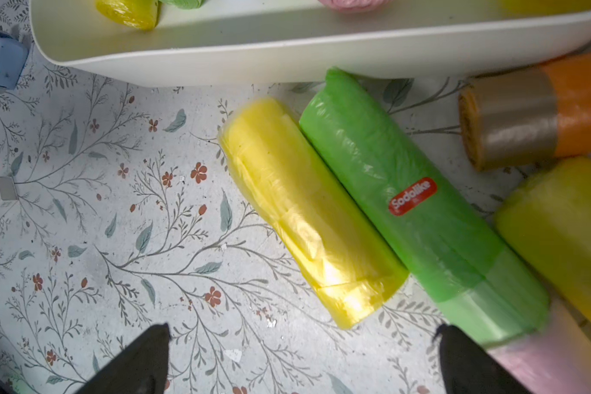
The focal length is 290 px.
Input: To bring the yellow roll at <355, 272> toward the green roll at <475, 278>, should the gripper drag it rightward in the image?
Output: Yes
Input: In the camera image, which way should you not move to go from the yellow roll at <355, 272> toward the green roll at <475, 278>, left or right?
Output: Left
